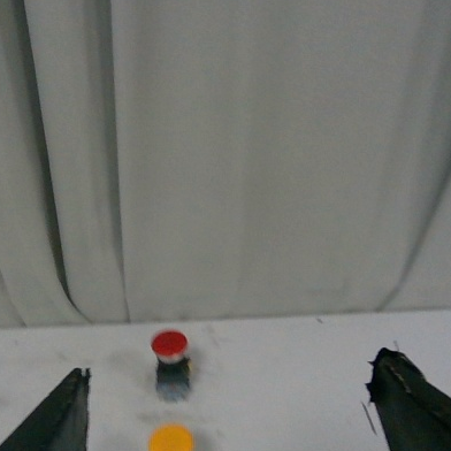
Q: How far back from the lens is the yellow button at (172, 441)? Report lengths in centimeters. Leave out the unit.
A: 37.4
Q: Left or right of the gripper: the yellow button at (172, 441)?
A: left
